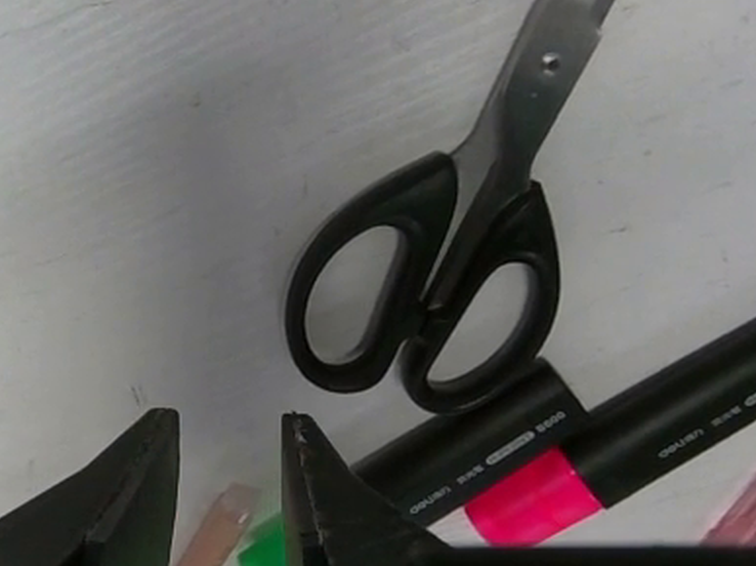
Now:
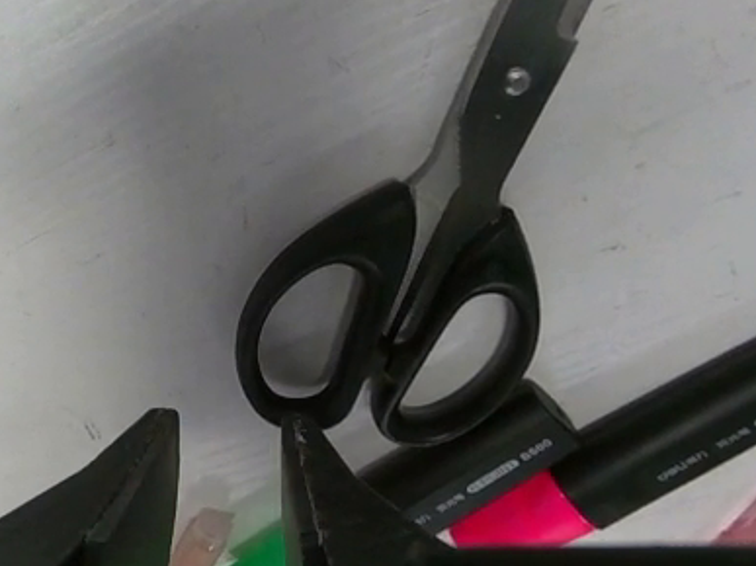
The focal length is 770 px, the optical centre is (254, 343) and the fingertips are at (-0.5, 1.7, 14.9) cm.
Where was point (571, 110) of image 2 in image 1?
[592, 98]
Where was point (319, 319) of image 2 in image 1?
[363, 283]
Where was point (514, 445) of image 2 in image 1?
[531, 418]
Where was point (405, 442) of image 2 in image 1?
[432, 411]
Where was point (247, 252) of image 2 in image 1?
[303, 216]
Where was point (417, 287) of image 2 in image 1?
[453, 255]
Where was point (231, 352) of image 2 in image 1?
[281, 314]
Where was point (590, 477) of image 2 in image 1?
[598, 453]
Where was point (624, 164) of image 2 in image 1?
[634, 151]
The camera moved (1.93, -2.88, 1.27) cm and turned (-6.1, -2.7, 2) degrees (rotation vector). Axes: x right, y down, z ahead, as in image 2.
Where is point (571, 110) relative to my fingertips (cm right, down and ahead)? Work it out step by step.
In image 1: (592, 98)
Lens distortion: small
With the camera's turn undone = (592, 98) rotated by (6.1, 2.7, -2) degrees = (641, -16)
Disparity in y = -16 − 110 = -126 px
Pixels from centre = -16 − 343 = -359 px
Depth = (focal length × move down − pixels from centre × move ahead) / disparity = (770 × (-2.88) − (-359) × 1.27) / (-126) = (-2217.6 − (-455.93)) / (-126) = -1761.67 / (-126) = 14.0 cm
Right of the camera = (x − centre x) × depth / focal length = (571 − 254) × 14.0 / 770 = 5.8 cm
Down from the camera = (y − centre y) × depth / focal length = (110 − 343) × 14.0 / 770 = -4.2 cm
From the fingertips = (right, down, depth) − fingertips = (5.8, -4.2, 14.0) − (-0.5, 1.7, 14.9) = (6.3, -5.9, -0.9) cm
Is that point where the fingertips would close? no
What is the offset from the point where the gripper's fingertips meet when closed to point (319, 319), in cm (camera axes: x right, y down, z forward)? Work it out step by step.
In image 1: (363, 283)
Lens distortion: small
With the camera's turn undone = (363, 283) rotated by (6.1, 2.7, -2) degrees = (399, 194)
Disparity in y = 194 − 319 = -125 px
Pixels from centre = 194 − 343 = -149 px
Depth = (focal length × move down − pixels from centre × move ahead) / disparity = (770 × (-2.88) − (-149) × 1.27) / (-125) = (-2217.6 − (-189.23)) / (-125) = -2028.37 / (-125) = 16.2 cm
Right of the camera = (x − centre x) × depth / focal length = (319 − 254) × 16.2 / 770 = 1.4 cm
Down from the camera = (y − centre y) × depth / focal length = (319 − 343) × 16.2 / 770 = -0.5 cm
From the fingertips = (right, down, depth) − fingertips = (1.4, -0.5, 16.2) − (-0.5, 1.7, 14.9) = (1.9, -2.2, 1.3) cm
Is that point where the fingertips would close? no
